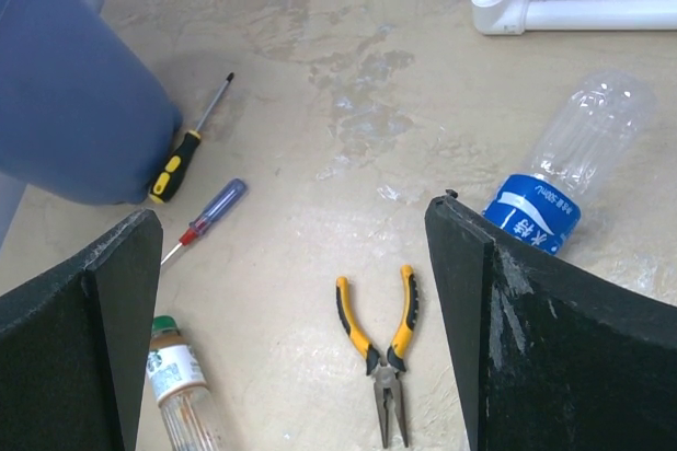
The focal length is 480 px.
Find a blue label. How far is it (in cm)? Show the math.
Position in the image: (531, 208)
Endpoints: (500, 188), (568, 236)
Size in the image = sqrt((568 - 500)^2 + (236 - 188)^2) = 83 px
Actual size ≈ 5.8 cm
Depth = focal length * actual size / size in the image = 480 * 5.8 / 83 = 33.5 cm
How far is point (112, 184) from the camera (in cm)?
53.3
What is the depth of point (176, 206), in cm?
56.1
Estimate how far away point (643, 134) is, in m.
0.372
